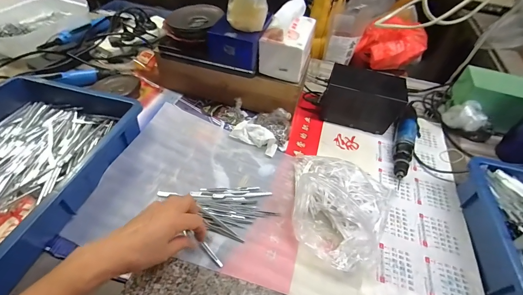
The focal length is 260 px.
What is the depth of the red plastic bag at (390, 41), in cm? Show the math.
Endpoints: (355, 47), (427, 47)
Physical size ≈ 20.7 cm
Size in the image = 427 − 355 = 72 px
Depth = focal length × physical size ÷ size in the image = 260 × 20.7 ÷ 72 = 74.8 cm
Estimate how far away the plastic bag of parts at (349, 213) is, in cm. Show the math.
Endpoints: (341, 159), (341, 270)
Physical size ≈ 18.5 cm
Size in the image = 270 − 159 = 111 px
Depth = focal length × physical size ÷ size in the image = 260 × 18.5 ÷ 111 = 43.3 cm
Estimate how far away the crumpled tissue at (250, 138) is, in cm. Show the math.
Endpoints: (234, 126), (277, 149)
Physical size ≈ 10.1 cm
Size in the image = √((277 − 234)² + (149 − 126)²) = 49 px
Depth = focal length × physical size ÷ size in the image = 260 × 10.1 ÷ 49 = 53.6 cm
